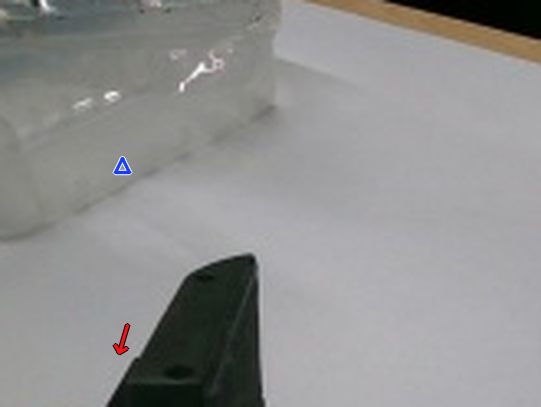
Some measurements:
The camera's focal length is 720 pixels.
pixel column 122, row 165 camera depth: 0.44 metres
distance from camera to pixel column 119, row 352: 0.33 metres
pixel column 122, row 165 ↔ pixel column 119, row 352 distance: 0.15 metres
